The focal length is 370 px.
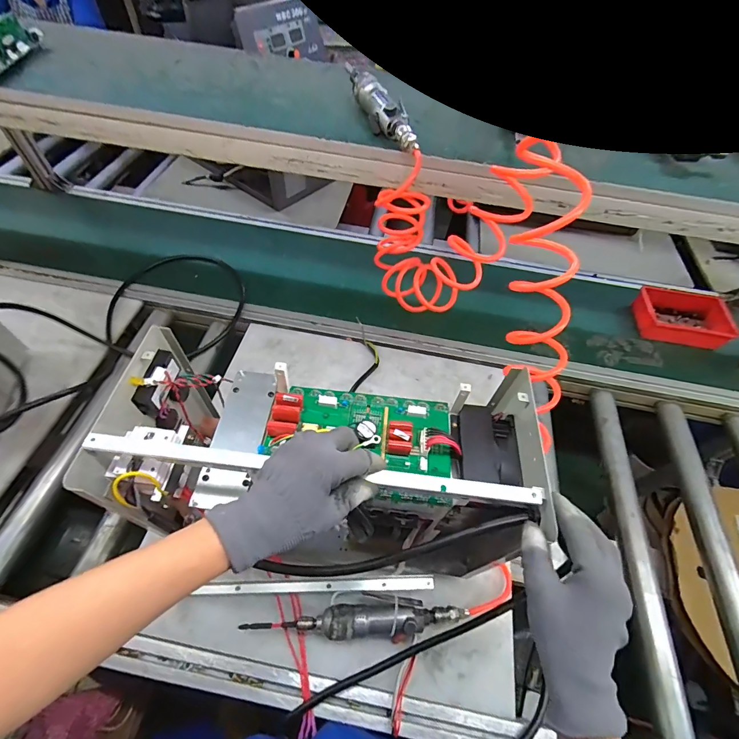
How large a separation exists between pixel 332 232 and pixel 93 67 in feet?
1.936

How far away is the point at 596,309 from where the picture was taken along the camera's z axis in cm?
99.6

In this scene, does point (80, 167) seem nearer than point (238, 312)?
No

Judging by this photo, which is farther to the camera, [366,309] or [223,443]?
[366,309]

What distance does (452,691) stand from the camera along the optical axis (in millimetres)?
511

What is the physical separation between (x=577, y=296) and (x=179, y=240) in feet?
3.796

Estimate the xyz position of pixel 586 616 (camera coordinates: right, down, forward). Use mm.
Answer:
(170, 193, 293)

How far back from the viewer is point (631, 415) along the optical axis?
133.4 centimetres

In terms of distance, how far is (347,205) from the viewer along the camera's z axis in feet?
3.767

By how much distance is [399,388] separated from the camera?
2.591ft

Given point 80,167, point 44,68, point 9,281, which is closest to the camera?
point 44,68

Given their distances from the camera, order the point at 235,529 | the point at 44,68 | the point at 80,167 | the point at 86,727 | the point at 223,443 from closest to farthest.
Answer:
1. the point at 235,529
2. the point at 223,443
3. the point at 86,727
4. the point at 44,68
5. the point at 80,167

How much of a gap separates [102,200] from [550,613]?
1.484 metres

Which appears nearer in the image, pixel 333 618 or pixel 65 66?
pixel 333 618

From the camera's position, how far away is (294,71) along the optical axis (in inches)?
27.93

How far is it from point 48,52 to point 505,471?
1036 mm

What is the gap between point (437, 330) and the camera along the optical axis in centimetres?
94.0

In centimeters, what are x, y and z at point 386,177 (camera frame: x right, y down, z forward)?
(2.7, -30.4, 59.5)

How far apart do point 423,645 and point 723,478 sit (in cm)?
100.5

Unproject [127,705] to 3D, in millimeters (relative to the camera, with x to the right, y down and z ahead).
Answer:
(-450, 625, 697)

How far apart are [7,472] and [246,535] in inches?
24.45

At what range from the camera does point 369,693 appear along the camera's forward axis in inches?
20.08

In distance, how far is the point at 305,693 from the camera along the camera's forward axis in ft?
1.625
